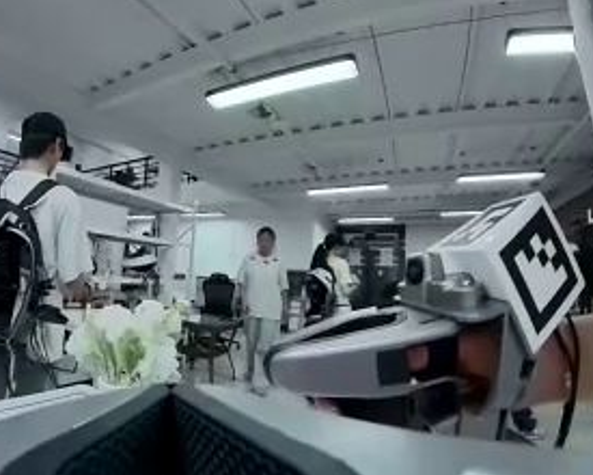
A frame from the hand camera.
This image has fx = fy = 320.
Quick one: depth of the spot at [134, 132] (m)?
3.371
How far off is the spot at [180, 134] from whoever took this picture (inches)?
153.6
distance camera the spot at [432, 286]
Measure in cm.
20.3
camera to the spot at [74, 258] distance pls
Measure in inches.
36.0
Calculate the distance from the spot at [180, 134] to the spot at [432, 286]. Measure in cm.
422.9
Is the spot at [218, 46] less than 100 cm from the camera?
no
